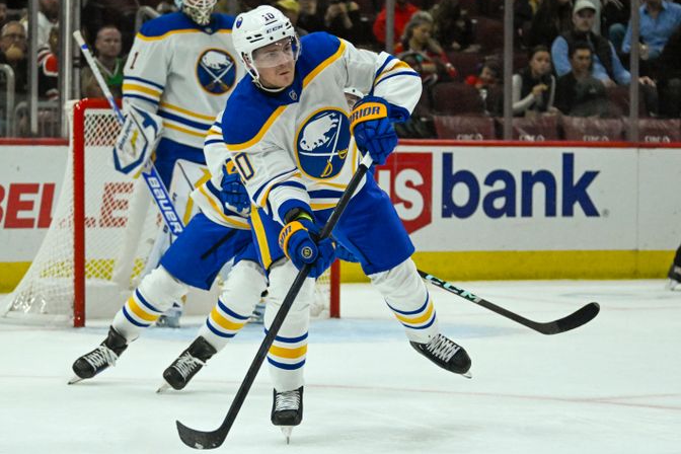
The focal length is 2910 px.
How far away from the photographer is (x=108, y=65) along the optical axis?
48.9ft

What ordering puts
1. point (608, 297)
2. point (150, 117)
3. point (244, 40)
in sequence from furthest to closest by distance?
point (608, 297) → point (150, 117) → point (244, 40)

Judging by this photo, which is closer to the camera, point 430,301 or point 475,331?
point 430,301

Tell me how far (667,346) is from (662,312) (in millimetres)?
2450

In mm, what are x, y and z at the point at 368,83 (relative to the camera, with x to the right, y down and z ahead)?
(73, -373, 7564)

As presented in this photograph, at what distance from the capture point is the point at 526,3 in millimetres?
16579

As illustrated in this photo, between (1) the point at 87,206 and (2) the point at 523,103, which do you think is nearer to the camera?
(1) the point at 87,206

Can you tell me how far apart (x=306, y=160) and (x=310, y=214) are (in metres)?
0.43

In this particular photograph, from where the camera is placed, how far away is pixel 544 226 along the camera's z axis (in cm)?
1653

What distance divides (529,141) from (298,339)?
9.64m

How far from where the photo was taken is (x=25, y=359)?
9871 millimetres

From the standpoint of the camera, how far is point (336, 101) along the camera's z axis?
7.35 metres

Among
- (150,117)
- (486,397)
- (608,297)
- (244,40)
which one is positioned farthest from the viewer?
(608,297)

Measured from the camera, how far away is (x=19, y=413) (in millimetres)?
7671

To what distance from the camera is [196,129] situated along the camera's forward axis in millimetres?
11724

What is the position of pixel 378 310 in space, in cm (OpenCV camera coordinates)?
(17, 38, 1336)

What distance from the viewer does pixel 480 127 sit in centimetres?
1656

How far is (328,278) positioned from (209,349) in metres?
4.81

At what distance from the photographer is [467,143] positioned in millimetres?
16171

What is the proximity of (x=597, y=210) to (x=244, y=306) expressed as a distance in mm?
8866

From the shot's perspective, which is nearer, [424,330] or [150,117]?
[424,330]

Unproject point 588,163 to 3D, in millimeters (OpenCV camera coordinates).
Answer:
(1417, -362, 16619)

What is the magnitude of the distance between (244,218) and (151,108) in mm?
2928
